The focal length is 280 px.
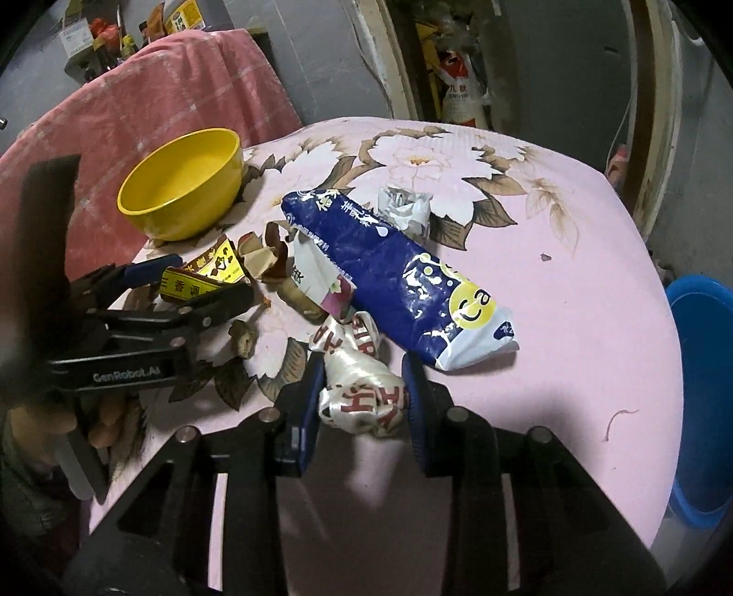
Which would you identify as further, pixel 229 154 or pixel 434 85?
pixel 434 85

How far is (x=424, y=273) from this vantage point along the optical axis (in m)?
0.129

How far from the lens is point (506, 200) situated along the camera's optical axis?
0.511 feet

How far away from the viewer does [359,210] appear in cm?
14.8

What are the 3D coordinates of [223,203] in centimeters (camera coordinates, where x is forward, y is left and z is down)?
(22.7, 12.6, -8.0)

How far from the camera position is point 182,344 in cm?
9.3

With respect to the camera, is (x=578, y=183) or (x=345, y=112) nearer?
(x=578, y=183)

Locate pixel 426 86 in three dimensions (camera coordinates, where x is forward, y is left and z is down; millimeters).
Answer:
(1097, -321, -1013)

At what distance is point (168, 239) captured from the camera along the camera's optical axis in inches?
8.59

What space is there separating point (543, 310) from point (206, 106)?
470 millimetres

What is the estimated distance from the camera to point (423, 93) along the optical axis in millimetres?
1118

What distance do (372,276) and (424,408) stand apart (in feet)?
0.245

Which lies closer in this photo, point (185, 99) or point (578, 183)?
point (578, 183)

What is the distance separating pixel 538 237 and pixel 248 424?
0.167m

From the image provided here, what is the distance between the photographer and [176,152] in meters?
0.246

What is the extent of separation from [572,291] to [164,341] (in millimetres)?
192

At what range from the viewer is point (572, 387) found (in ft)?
0.300
